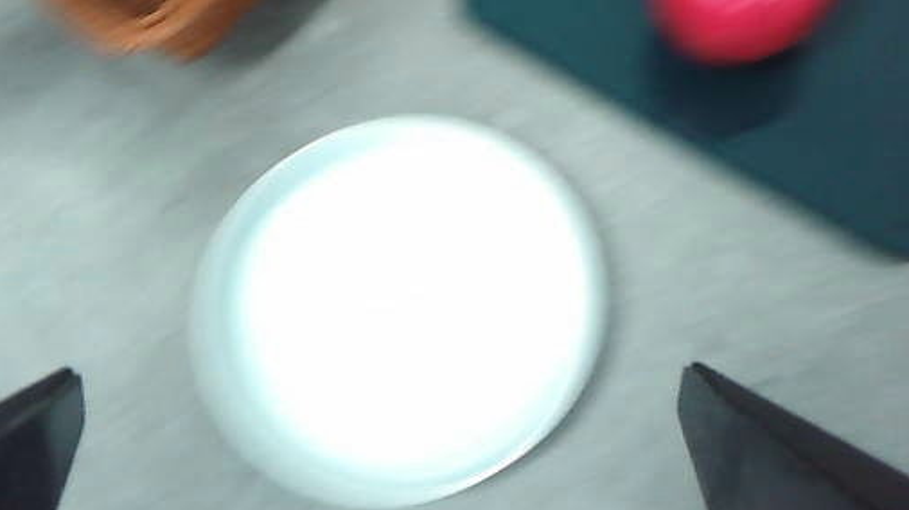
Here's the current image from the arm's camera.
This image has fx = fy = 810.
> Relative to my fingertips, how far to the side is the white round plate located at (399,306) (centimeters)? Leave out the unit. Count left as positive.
-0.9
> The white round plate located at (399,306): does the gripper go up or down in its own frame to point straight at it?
down
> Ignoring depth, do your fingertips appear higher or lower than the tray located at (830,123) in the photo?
lower
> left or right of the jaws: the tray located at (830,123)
right
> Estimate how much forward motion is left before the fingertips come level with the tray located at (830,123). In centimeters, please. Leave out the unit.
26.0
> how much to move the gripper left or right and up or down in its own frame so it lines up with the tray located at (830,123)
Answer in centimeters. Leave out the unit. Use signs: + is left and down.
(-20.9, 3.3)
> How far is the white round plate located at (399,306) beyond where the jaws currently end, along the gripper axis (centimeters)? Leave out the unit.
23.5
